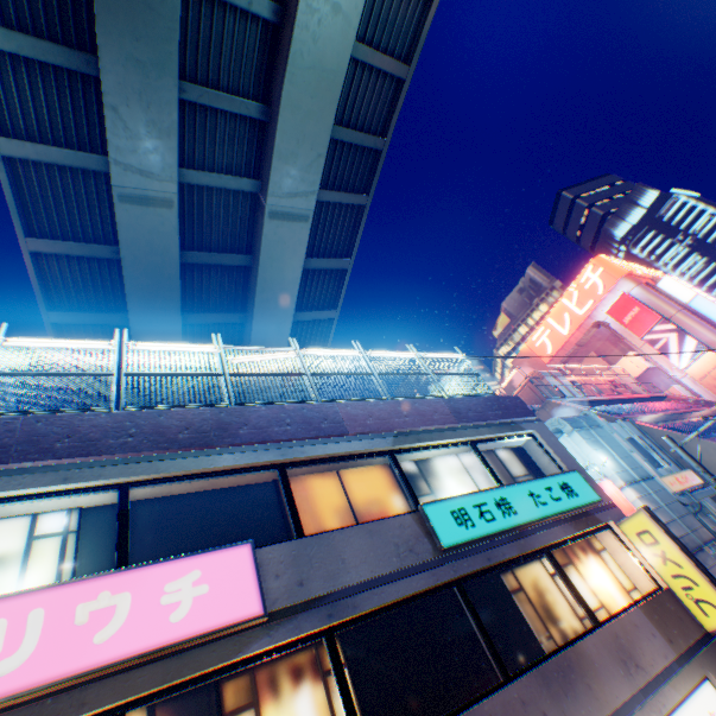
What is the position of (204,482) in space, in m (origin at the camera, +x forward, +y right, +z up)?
(7.24, -2.95, -2.40)

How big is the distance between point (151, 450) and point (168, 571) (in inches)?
87.4

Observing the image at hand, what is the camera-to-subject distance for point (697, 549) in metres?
12.5

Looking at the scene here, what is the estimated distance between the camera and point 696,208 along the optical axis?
3056 inches

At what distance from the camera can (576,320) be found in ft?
145

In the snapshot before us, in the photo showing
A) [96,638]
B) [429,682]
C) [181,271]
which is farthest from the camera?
[181,271]

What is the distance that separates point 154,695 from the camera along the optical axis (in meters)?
4.58

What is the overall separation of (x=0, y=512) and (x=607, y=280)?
4942cm

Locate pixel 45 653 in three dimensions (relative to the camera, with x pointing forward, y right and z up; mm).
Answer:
(4324, -3615, -3422)

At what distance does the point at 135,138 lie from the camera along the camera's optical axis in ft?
41.6

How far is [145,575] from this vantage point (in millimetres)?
5241

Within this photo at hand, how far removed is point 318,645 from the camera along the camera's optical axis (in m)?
6.02

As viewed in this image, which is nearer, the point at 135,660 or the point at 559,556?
the point at 135,660

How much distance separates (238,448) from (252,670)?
11.6 ft

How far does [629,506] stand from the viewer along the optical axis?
13.3m

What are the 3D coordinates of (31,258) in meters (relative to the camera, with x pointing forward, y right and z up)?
(15.15, -13.13, 4.00)

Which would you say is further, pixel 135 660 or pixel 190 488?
pixel 190 488

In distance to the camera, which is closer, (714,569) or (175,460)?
(175,460)

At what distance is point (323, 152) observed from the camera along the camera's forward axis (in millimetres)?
15258

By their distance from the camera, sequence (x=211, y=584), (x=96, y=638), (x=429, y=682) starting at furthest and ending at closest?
(x=429, y=682)
(x=211, y=584)
(x=96, y=638)

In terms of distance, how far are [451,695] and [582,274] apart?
4708 centimetres

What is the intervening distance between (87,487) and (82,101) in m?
13.5

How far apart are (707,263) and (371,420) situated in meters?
97.6
